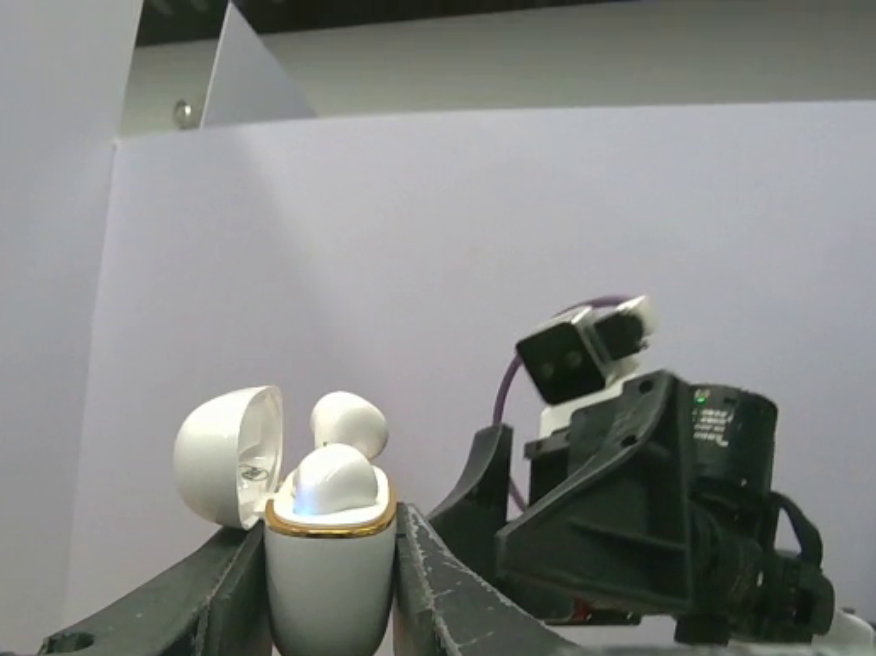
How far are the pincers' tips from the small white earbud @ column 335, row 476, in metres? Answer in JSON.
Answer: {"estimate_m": 0.038}
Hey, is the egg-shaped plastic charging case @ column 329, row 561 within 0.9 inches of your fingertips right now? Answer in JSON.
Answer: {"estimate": false}
